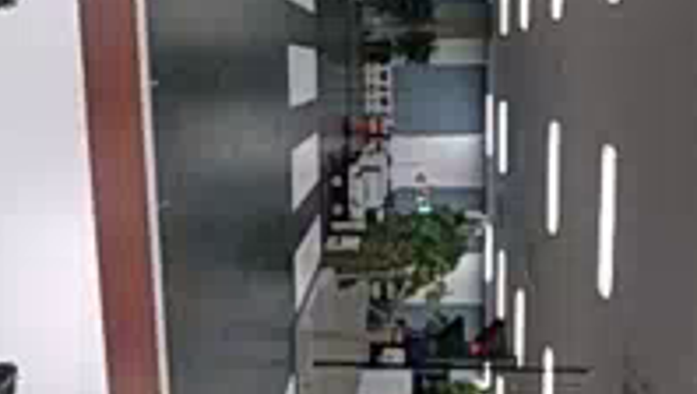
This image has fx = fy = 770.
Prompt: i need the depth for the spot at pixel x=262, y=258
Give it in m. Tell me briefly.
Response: The spot at pixel x=262, y=258 sits 5.384 m from the camera.

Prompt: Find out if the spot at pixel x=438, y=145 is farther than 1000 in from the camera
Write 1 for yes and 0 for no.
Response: 0

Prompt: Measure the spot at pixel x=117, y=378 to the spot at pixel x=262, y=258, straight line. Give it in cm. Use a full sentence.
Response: The actual distance between the spot at pixel x=117, y=378 and the spot at pixel x=262, y=258 is close to 264.2 cm.

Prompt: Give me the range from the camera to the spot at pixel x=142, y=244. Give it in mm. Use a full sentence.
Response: Seen from the camera, the spot at pixel x=142, y=244 lies at a depth of 3016 mm.

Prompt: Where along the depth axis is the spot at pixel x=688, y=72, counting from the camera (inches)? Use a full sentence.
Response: Along the camera's viewing axis, the spot at pixel x=688, y=72 is 181.0 in out.

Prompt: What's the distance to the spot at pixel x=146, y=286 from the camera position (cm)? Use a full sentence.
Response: From the lens, the spot at pixel x=146, y=286 is about 304.6 cm away.

